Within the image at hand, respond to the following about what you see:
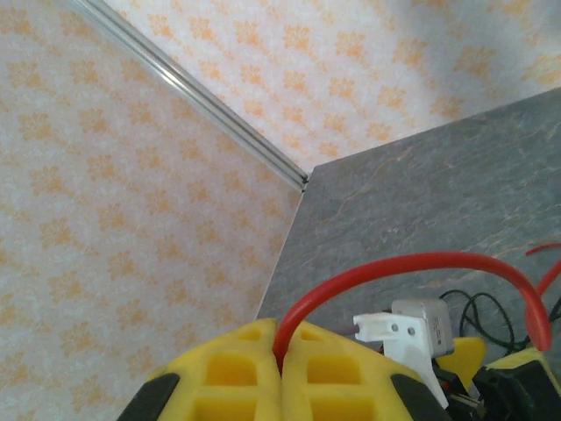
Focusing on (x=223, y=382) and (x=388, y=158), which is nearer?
(x=223, y=382)

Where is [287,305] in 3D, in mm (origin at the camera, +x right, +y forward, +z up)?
(6, 673, -192)

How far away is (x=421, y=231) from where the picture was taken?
53.2 centimetres

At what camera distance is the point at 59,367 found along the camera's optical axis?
56.5 cm

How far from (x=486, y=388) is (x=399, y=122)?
0.52 metres

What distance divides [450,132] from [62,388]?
31.10 inches

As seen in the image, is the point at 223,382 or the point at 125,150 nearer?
the point at 223,382

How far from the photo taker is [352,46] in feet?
1.84

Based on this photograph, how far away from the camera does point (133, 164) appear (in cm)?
68.7

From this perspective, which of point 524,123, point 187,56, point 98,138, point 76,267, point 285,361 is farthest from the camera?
point 187,56

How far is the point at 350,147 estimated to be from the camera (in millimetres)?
777

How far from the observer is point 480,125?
1.833ft

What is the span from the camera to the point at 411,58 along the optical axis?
1.774 feet

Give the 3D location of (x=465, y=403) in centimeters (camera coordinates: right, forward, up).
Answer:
(13.0, 24.2, -13.9)

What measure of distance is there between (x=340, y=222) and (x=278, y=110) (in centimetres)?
28.4

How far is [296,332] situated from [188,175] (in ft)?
2.35

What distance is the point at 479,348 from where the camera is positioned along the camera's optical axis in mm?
335

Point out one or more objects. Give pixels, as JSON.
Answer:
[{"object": "red wire", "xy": [421, 261]}]
